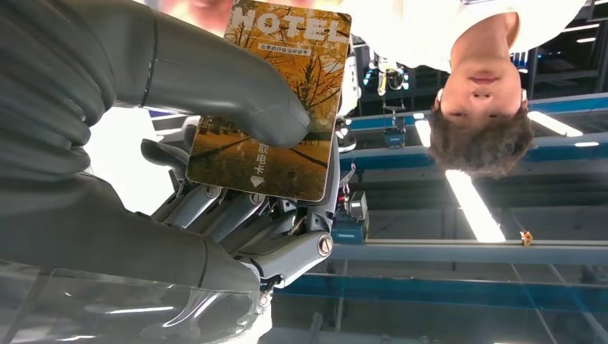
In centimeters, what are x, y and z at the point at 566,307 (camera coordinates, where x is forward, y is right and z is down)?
(181.6, 156.3, 77.8)

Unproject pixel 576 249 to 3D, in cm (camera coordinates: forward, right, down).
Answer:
(194.4, 173.9, 47.0)

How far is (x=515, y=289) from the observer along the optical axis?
1.913 metres

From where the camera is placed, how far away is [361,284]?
226.0 cm

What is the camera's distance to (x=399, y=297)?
85.88 inches

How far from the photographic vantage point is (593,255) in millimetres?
1916

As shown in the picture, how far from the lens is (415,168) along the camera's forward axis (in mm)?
4271

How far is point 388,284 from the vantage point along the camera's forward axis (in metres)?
2.188

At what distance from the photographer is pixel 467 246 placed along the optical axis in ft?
7.285

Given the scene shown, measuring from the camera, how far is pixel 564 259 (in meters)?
1.985

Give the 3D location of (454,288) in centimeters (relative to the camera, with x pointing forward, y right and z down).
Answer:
(204.3, 100.7, 75.0)

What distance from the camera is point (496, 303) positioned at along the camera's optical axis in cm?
196.3
